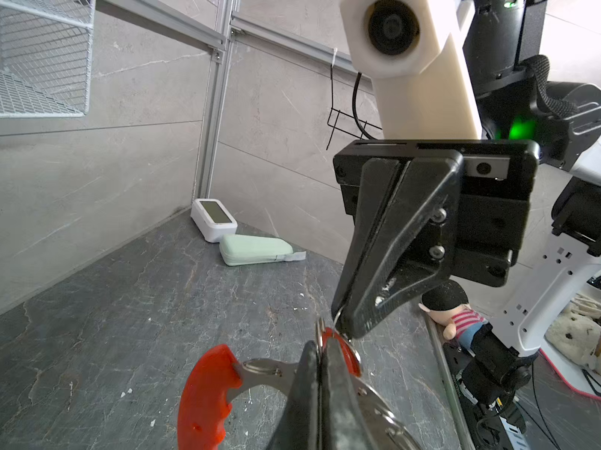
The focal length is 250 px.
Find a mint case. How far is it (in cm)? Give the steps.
Position in the image: (252, 249)
Edge pixels: (220, 251), (291, 246)
Apparent span = sqrt((291 - 220)^2 + (251 - 246)^2) = 71 px
Real span: about 17.5 cm
Distance = focal length * real span / apparent span = 250 * 17.5 / 71 = 61.6 cm
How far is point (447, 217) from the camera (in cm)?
12.0
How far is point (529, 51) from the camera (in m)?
0.176
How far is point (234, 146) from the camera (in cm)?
73.7
